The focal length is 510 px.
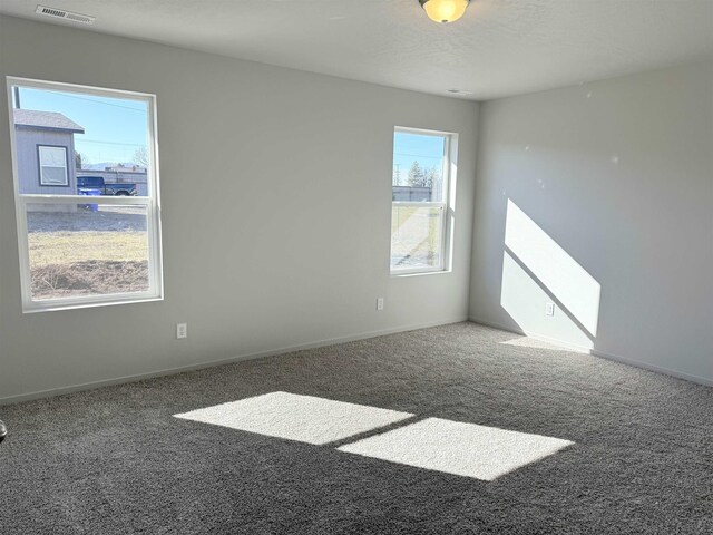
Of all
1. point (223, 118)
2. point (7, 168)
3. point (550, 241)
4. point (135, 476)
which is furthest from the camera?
point (550, 241)

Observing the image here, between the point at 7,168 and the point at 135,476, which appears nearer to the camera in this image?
the point at 135,476

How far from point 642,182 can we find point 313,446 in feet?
11.2

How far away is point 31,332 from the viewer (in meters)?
3.36

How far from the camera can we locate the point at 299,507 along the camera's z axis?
2297mm

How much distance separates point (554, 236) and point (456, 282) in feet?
4.00

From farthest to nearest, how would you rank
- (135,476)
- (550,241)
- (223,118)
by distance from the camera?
(550,241)
(223,118)
(135,476)

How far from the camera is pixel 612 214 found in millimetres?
4441

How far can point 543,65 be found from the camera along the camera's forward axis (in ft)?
13.0

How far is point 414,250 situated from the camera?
215 inches

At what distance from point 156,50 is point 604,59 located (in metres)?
3.25

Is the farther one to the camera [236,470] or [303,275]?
[303,275]

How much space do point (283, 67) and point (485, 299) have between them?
322 centimetres

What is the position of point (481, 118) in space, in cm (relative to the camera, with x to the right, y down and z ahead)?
(136, -162, 555)

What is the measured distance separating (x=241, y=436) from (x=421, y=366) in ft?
5.82

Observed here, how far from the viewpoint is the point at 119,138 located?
3639mm

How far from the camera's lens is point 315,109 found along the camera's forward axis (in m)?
4.43

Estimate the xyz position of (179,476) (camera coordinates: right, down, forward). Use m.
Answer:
(-0.88, 1.04, 2.53)

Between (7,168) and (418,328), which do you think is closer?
(7,168)

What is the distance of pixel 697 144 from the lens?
3869 millimetres

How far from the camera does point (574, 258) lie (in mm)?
4746

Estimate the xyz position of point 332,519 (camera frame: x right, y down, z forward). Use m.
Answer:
(-0.10, 1.10, 2.22)

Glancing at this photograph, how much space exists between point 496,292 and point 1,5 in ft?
15.6
